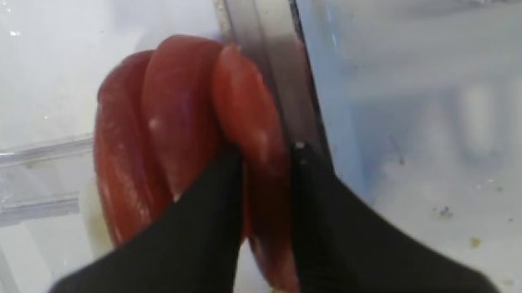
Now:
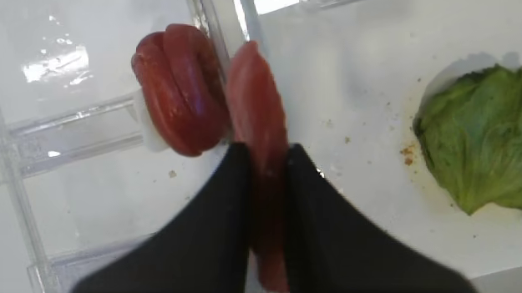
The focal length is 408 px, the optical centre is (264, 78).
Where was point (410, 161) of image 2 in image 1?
out of view
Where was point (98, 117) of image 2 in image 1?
[78, 157]
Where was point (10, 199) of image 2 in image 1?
out of view
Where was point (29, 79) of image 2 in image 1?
out of view
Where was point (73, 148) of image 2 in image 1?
[47, 195]
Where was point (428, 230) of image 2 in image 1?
out of view
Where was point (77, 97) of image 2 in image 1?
[46, 125]
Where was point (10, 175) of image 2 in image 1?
out of view
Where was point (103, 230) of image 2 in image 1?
out of view
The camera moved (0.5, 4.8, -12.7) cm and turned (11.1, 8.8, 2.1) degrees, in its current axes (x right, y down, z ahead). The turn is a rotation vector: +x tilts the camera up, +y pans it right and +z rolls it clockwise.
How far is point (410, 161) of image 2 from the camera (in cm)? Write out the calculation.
In image 1: out of view, so can't triangulate
Depth by eye ≈ 28.0 cm
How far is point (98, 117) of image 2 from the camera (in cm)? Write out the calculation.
In image 1: (78, 157)
Lens distortion: small
Without the rotation = (78, 157) rotated by (-11.1, -8.8, -2.1) degrees = (-15, 265)
Disparity in y = 265 − 117 = 148 px
Pixels from centre = 265 − 78 = 187 px
Depth = (focal length × move down − pixels from centre × move ahead) ÷ disparity = (408 × 4.8 − 187 × (-12.7)) ÷ 148 = (1958.4 − (-2374.9)) ÷ 148 = 4333.3 ÷ 148 = 29.3 cm
